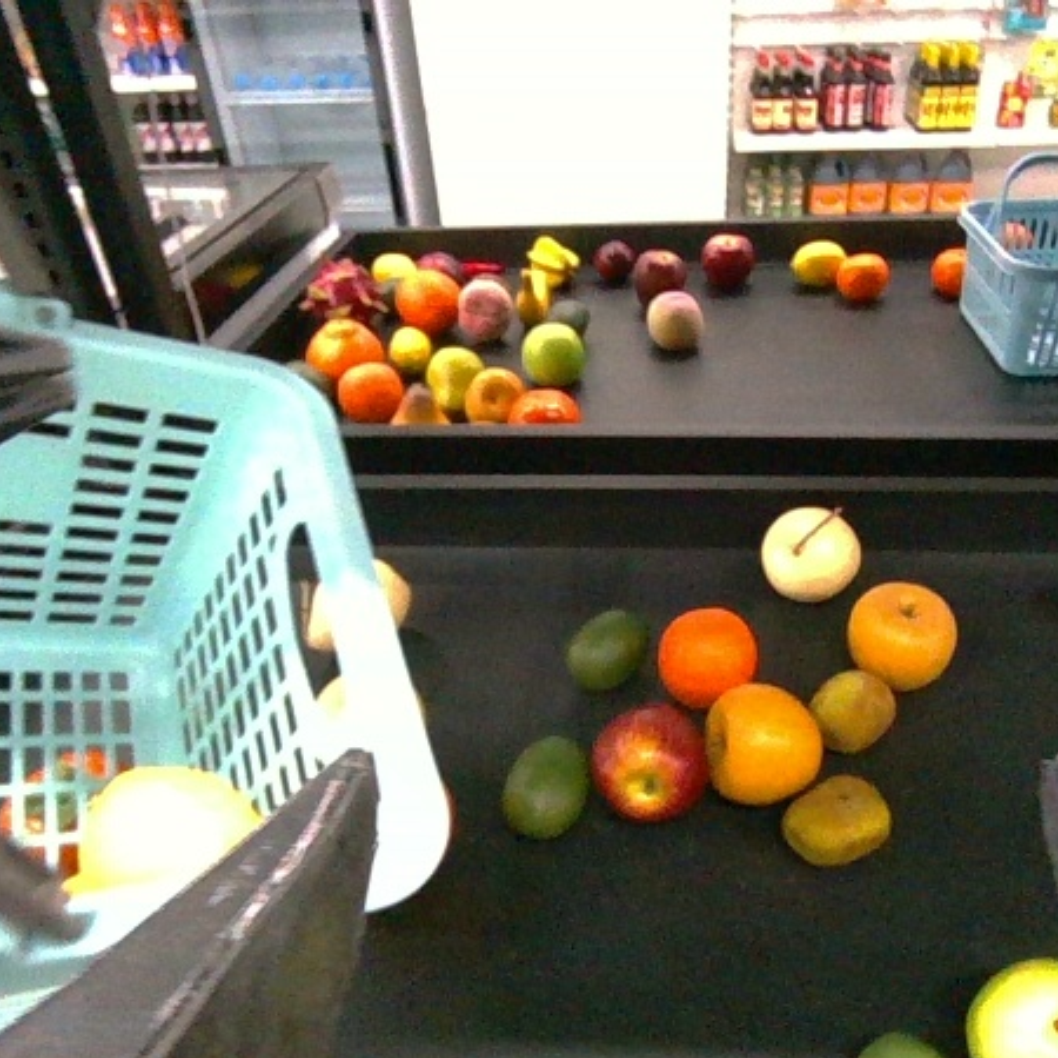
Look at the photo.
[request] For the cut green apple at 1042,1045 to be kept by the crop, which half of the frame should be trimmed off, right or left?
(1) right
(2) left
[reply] 2
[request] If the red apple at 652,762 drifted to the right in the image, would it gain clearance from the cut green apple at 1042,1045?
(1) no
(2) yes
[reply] 1
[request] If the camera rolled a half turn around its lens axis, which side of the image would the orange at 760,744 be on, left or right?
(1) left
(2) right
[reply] 1
